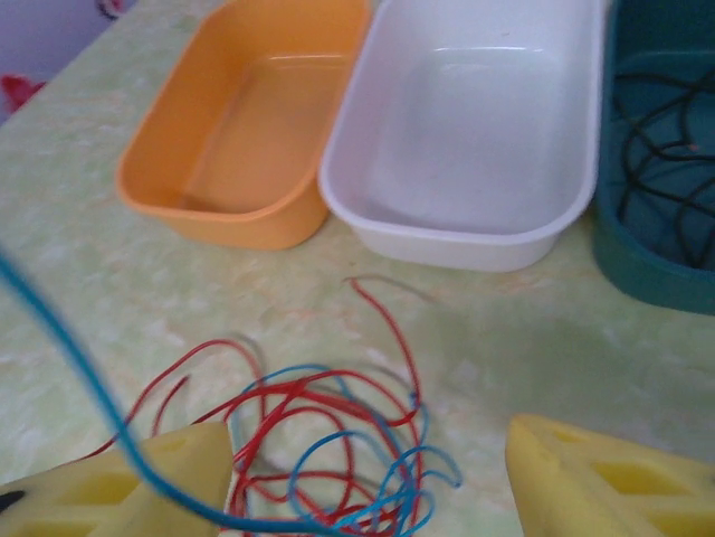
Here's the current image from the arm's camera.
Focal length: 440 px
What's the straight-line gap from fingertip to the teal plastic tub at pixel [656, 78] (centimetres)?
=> about 37.5 cm
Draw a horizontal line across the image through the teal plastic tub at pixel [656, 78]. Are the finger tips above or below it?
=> below
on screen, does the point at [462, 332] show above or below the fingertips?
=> above
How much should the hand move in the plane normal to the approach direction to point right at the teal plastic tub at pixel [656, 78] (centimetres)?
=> 22.5 cm right / 6.6 cm up
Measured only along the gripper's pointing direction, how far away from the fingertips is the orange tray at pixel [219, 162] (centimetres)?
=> about 32.8 cm
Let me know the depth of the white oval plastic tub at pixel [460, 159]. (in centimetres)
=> about 33.9 cm
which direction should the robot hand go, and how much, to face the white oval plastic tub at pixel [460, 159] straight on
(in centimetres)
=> 7.6 cm right / 0.8 cm up
